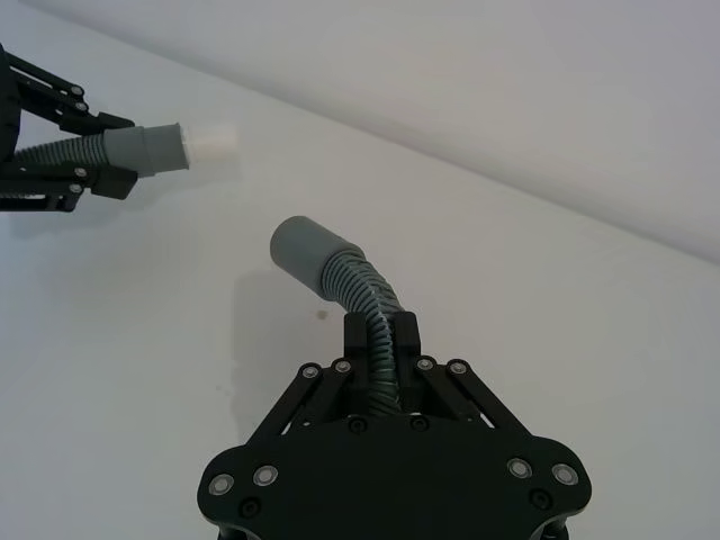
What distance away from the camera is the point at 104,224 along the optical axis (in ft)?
0.862

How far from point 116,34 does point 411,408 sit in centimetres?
43.9

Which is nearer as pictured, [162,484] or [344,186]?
[162,484]

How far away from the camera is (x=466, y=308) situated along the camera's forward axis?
0.859 feet

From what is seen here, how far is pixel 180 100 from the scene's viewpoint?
1.126 ft

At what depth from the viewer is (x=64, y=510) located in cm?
17.9

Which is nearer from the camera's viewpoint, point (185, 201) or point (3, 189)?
point (3, 189)

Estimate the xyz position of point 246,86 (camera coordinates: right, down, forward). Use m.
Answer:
(-0.103, -0.164, 0.393)

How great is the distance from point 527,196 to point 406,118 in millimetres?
112

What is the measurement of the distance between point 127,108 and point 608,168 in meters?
0.355

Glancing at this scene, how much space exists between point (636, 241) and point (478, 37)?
0.182m

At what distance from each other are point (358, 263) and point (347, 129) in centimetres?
20.3

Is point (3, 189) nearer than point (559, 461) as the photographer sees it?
No

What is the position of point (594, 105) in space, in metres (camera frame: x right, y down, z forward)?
(0.152, -0.108, 0.286)

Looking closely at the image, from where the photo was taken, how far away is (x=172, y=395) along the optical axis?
21.1cm

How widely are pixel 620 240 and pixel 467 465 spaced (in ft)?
0.900

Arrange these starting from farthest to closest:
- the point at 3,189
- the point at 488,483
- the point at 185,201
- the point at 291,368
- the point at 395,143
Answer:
the point at 395,143 → the point at 185,201 → the point at 291,368 → the point at 3,189 → the point at 488,483

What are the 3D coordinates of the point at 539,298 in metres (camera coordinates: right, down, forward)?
(0.110, 0.018, 0.273)

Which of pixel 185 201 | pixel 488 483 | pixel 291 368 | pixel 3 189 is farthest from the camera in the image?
pixel 185 201

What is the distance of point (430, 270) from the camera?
275mm

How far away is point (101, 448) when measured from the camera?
0.194 meters

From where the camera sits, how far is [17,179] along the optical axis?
0.570 feet

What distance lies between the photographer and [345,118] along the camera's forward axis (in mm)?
376
